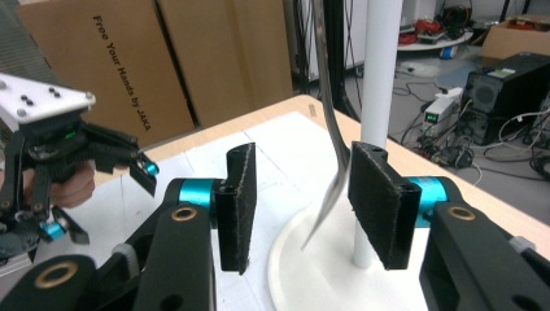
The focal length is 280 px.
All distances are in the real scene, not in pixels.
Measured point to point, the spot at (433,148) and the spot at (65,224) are 1.58 metres apart.
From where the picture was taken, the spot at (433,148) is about 1.46 metres away.
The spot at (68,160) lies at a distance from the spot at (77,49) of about 1.65 metres.
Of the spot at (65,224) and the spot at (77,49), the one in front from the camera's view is the spot at (65,224).
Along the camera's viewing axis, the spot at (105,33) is 1.58 metres out.
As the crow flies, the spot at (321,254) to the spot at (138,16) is 1.79 metres.
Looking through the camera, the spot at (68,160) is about 0.29 metres away.
